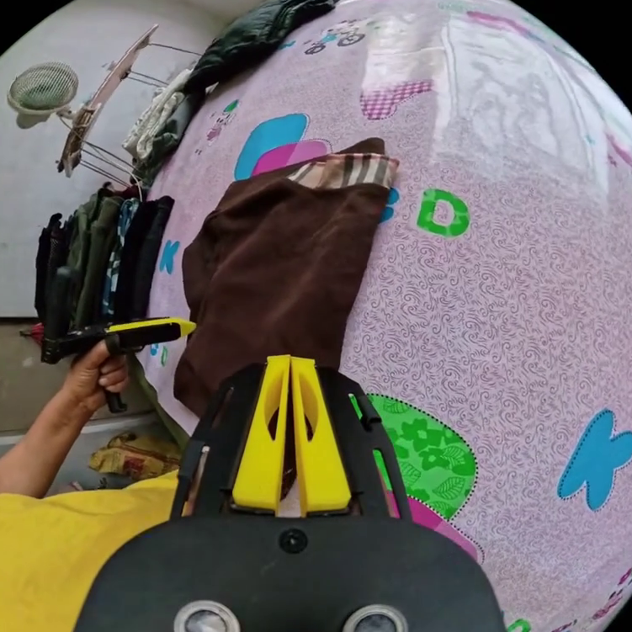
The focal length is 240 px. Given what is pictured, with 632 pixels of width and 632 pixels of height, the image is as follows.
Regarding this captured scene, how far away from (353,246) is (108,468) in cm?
235.5

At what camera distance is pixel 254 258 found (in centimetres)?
28.6

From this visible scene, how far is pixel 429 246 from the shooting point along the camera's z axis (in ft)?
0.619

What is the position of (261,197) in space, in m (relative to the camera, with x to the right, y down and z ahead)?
(-0.066, -0.154, 0.283)

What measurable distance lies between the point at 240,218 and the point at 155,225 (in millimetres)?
389

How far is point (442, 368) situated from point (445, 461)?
8.0 cm

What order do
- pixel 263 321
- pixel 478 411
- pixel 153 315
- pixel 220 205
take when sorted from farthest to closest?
1. pixel 153 315
2. pixel 220 205
3. pixel 263 321
4. pixel 478 411

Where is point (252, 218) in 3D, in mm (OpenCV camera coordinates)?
(-82, -133, 300)

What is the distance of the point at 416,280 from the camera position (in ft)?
0.628

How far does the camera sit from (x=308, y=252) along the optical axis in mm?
243

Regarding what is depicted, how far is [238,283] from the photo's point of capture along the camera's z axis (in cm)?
29.0

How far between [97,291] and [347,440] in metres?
0.650

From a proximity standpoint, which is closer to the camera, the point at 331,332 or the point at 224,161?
the point at 331,332

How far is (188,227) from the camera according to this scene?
1.485ft

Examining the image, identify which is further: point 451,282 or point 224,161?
point 224,161

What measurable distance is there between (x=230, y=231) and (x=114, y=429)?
91.55 inches

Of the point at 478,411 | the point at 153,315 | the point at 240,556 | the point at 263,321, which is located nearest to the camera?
the point at 240,556

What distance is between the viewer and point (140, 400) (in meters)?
1.781

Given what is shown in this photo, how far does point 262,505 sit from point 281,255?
0.250 meters

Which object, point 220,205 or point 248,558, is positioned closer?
point 248,558

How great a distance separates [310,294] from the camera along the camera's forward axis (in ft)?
0.709

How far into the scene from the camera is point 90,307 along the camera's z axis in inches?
16.20

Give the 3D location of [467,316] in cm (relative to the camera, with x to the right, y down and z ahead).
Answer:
(12.3, -0.4, 17.3)
